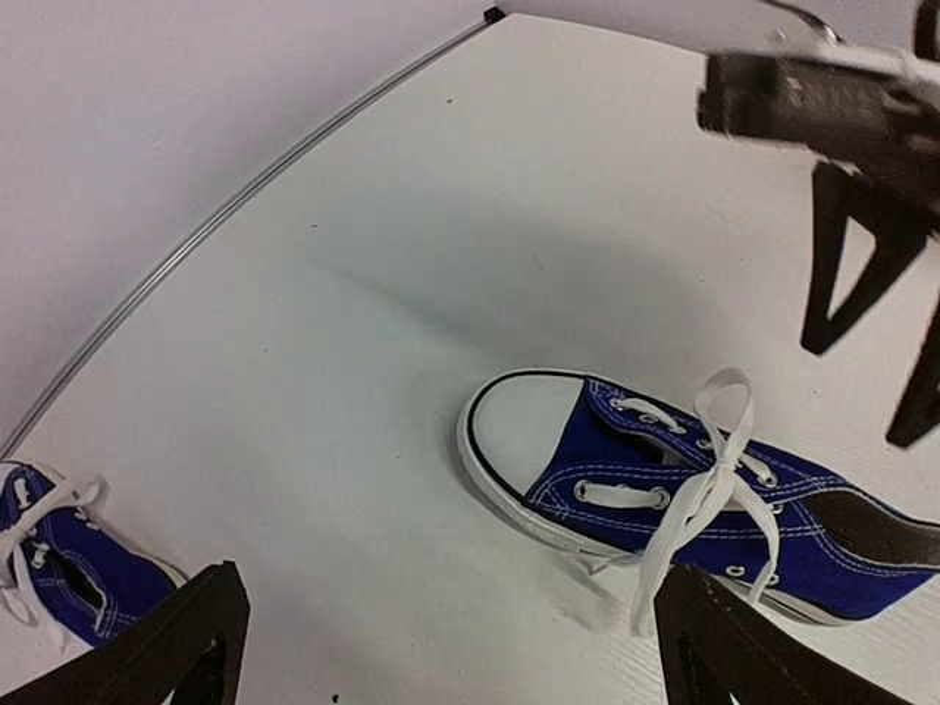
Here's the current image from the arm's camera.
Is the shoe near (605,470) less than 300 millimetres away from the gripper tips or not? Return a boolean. true
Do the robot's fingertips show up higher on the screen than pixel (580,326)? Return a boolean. false
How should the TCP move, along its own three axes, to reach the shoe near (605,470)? 65 millimetres to the right, then 53 millimetres down, then 102 millimetres forward
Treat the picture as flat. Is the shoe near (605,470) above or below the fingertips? above
